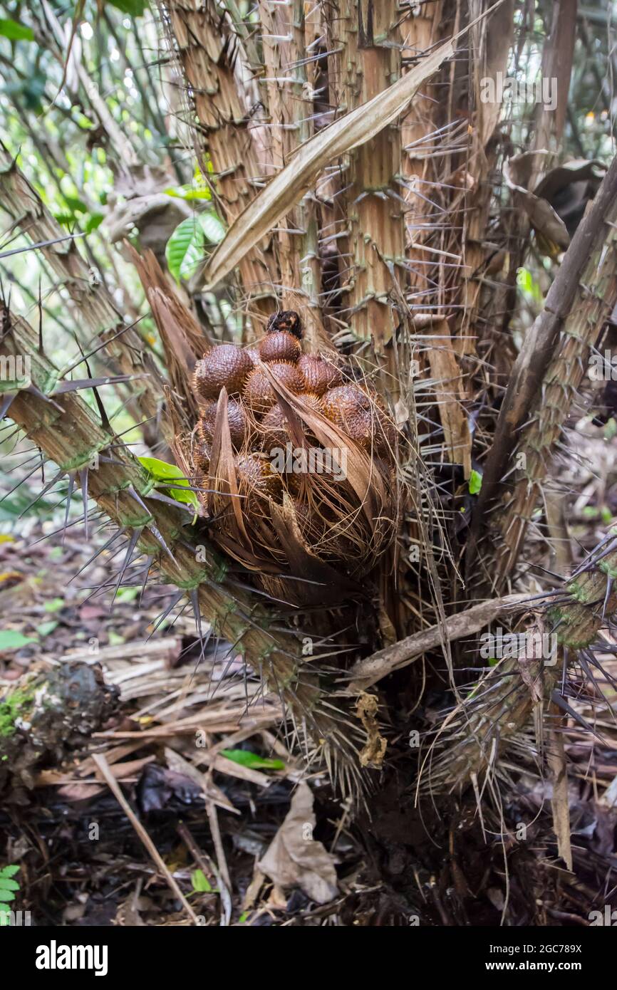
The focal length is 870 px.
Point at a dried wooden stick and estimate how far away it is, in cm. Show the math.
Pixel: (428, 641)
Opposite edges: (350, 682), (527, 595)
Span in the image = √((527 - 350)² + (682 - 595)²) = 197 px
Real span ≈ 18.5 cm
Depth = focal length × real span / span in the image = 870 × 18.5 / 197 = 81.7 cm
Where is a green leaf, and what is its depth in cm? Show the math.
Pixel: (192, 243)
Opposite edges: (172, 273), (214, 213)
Span in the image = √((214 - 172)² + (273 - 213)²) = 73 px
Real span ≈ 8.7 cm
Depth = focal length × real span / span in the image = 870 × 8.7 / 73 = 103.7 cm
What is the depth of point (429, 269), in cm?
96.5
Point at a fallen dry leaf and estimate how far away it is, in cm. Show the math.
Pixel: (300, 852)
Opposite edges: (298, 785), (312, 900)
Span in the image = √((312 - 298)² + (900 - 785)²) = 116 px
Real span ≈ 13.8 cm
Depth = focal length × real span / span in the image = 870 × 13.8 / 116 = 103.5 cm
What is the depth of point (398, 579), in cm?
86.1
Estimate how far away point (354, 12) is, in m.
0.740
